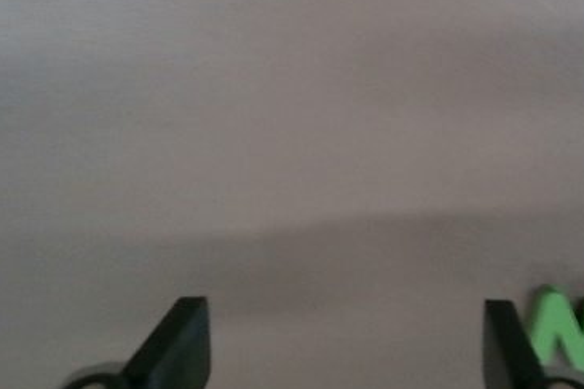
The horizontal offset in the image from the tool tip to the small green letter at (x=581, y=337) is four inches to the right.
Along the gripper's pointing direction, the small green letter at (x=581, y=337) lies ahead of the fingertips by three inches.
